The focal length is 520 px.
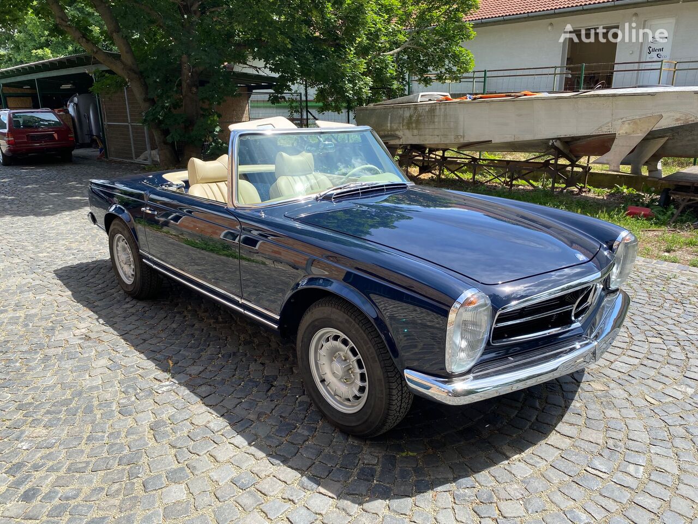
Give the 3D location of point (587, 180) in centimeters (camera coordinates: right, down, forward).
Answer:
(502, -172, 1095)

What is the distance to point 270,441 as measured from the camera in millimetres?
2979

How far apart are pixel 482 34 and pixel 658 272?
1702 centimetres

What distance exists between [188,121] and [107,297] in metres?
9.49

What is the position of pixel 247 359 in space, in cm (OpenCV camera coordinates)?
(-77, 74, 395)

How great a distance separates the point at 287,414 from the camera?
128 inches

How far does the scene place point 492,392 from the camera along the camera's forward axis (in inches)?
96.3

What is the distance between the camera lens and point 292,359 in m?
3.95

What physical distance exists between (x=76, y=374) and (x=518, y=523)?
3125 millimetres

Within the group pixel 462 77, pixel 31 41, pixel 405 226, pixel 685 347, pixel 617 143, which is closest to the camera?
pixel 405 226

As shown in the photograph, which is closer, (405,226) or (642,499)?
(642,499)

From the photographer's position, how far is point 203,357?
13.1 ft

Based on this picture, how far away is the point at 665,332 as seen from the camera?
436 centimetres

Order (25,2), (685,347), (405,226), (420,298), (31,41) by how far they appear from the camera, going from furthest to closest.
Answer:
1. (31,41)
2. (25,2)
3. (685,347)
4. (405,226)
5. (420,298)

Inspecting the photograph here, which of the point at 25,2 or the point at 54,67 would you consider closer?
the point at 25,2

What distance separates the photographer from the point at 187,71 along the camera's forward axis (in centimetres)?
1307

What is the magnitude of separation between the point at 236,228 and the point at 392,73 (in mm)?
12318

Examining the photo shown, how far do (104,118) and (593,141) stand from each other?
15.9 metres

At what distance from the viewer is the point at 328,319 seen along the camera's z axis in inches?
113

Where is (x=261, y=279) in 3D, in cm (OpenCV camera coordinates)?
(-56, 11, 334)

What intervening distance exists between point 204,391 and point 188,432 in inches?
17.9

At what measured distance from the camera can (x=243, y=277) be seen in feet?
11.5

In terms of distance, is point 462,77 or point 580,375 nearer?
point 580,375
